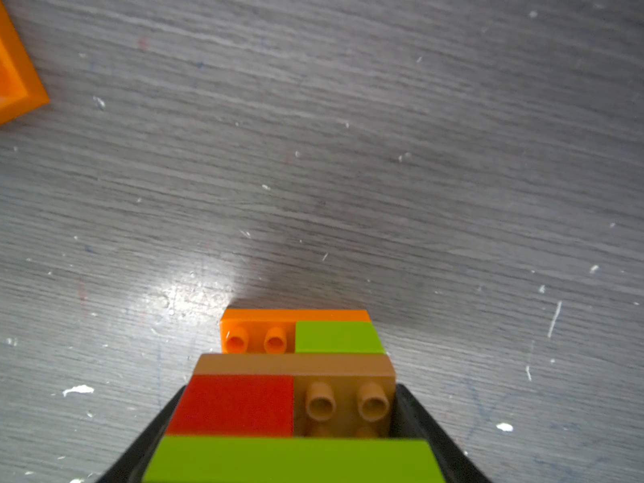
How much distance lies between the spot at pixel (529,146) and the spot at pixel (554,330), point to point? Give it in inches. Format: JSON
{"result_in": 3.0}
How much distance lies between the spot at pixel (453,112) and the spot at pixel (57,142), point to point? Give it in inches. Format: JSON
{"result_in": 5.9}
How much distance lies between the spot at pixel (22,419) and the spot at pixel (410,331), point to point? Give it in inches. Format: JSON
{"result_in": 7.8}
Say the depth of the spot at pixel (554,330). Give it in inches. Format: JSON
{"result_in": 4.9}
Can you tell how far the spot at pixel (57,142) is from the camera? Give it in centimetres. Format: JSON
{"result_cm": 9.7}
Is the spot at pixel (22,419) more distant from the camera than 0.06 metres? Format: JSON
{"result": true}
